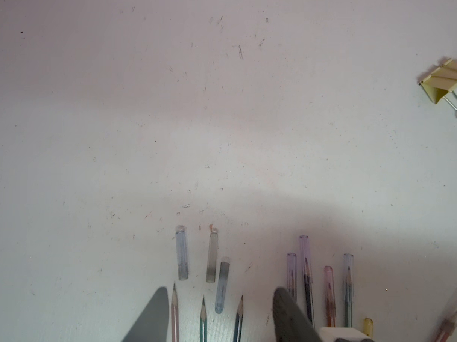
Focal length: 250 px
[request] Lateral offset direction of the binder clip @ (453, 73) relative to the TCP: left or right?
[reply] Right.
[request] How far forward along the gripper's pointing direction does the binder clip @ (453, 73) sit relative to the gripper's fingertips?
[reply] 251 mm.
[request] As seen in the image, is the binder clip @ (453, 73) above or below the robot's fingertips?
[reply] Above.
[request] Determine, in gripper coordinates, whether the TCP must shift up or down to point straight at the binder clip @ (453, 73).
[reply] Up.
